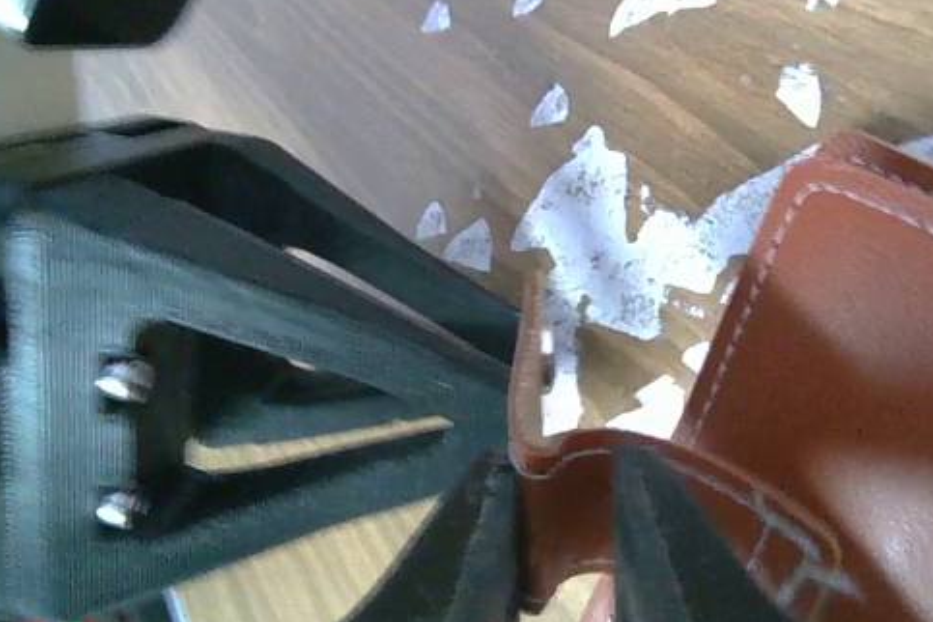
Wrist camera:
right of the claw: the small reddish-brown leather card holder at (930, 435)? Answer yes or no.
Yes.
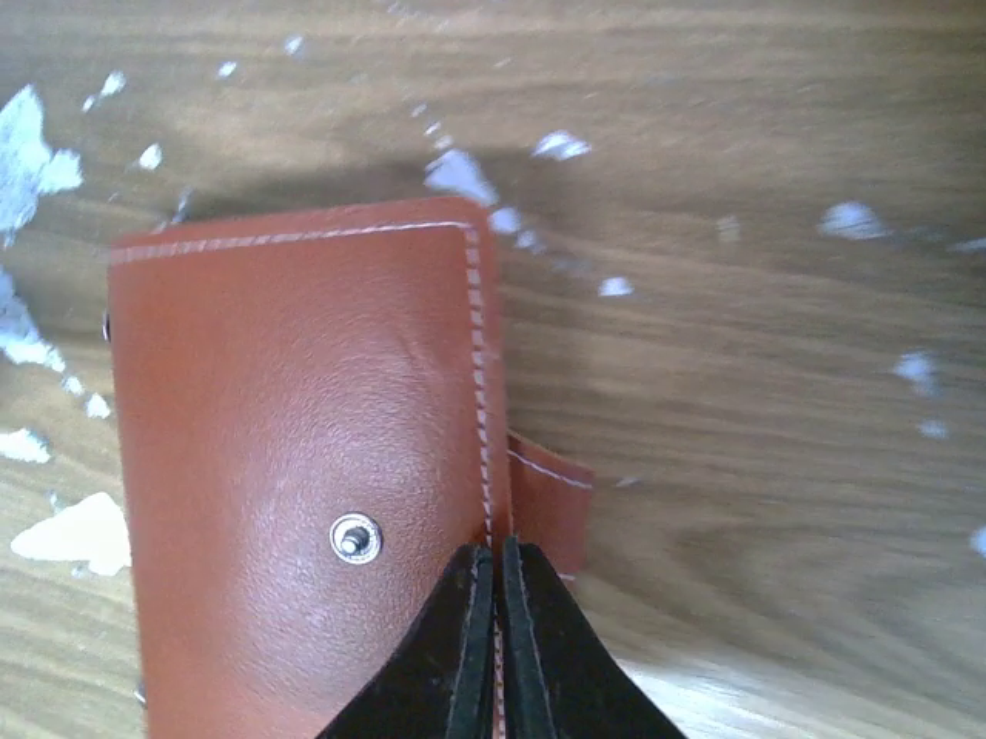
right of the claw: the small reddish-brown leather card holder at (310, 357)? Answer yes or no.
No.
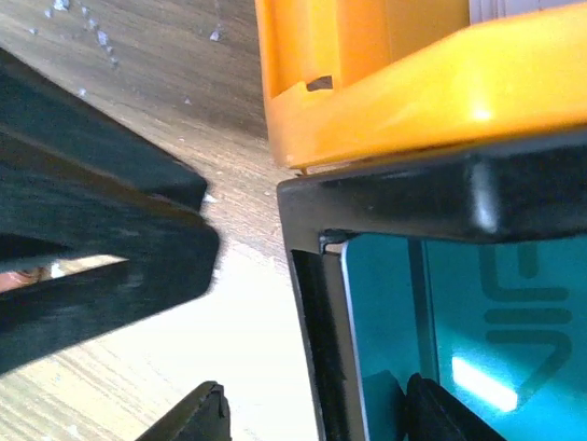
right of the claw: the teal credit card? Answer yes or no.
Yes.
